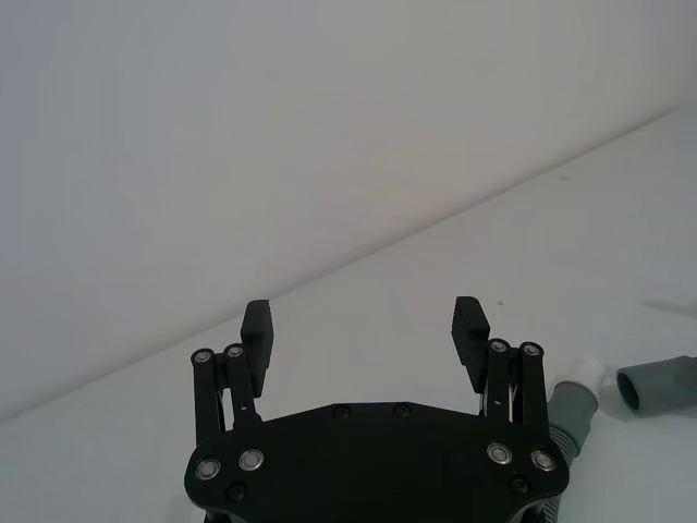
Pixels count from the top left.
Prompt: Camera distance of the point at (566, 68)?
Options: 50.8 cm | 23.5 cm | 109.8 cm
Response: 50.8 cm

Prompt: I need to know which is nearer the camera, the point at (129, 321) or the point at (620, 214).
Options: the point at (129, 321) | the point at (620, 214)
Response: the point at (129, 321)

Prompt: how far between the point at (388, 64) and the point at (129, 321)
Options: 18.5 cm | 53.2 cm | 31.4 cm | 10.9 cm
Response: 31.4 cm

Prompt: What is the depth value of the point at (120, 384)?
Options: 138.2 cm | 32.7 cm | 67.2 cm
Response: 32.7 cm

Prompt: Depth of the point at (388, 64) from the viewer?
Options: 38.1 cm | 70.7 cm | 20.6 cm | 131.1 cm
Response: 38.1 cm

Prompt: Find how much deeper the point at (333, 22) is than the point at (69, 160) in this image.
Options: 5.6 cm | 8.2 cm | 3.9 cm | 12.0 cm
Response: 5.6 cm

